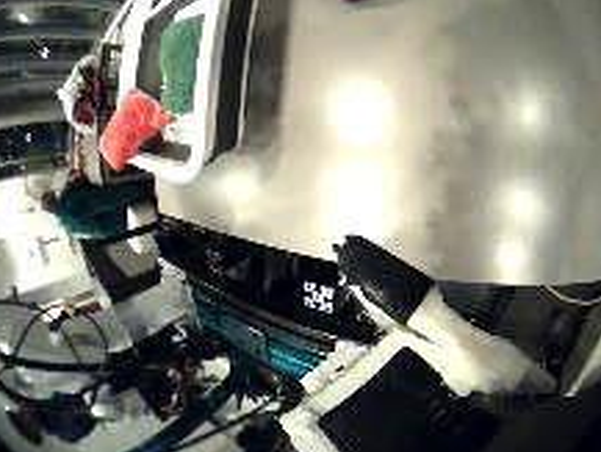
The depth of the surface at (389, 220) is 26 centimeters.
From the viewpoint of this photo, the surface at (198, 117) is 19 centimeters away.
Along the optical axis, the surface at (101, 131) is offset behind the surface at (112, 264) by 17 centimeters.
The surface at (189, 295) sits 44 centimeters from the camera.
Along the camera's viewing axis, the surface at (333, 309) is 34 centimeters out.
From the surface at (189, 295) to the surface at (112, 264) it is 59 centimeters.
